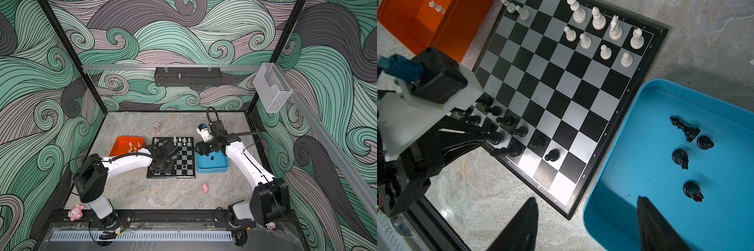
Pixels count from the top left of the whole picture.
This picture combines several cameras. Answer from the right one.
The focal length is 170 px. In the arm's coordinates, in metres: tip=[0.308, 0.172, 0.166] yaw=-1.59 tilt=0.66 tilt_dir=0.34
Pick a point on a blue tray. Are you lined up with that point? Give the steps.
Blue tray: at (745, 209)
Where the gripper would land if it went straight down: (613, 162)
Gap right in the image ≈ 0.150 m
Gap up in the image ≈ -0.047 m
Image right, in the arm's axes = (cos(yaw), sin(yaw)) = (cos(-1.59), sin(-1.59)) = (-0.019, -1.000)
Image up, in the arm's axes = (-sin(yaw), cos(yaw)) = (1.000, -0.019)
Move = gap right × image right + gap up × image up = 0.150 × (-0.019, -1.000) + (-0.047) × (1.000, -0.019) = (-0.050, -0.149) m
Goal = tip + move = (0.308, 0.172) + (-0.050, -0.149) = (0.258, 0.023) m
Length of the move = √((-0.050)² + (-0.149)²) = 0.157 m
Lined up (within 0.02 m)? 0.157 ≥ 0.02, so no
